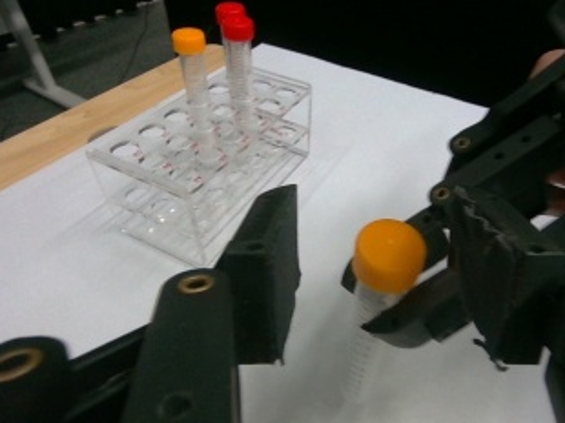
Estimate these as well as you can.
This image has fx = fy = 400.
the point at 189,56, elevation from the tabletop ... 108 mm
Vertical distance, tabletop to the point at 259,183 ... 0 mm
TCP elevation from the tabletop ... 147 mm
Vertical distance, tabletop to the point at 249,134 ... 68 mm
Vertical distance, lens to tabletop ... 231 mm
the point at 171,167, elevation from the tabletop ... 70 mm
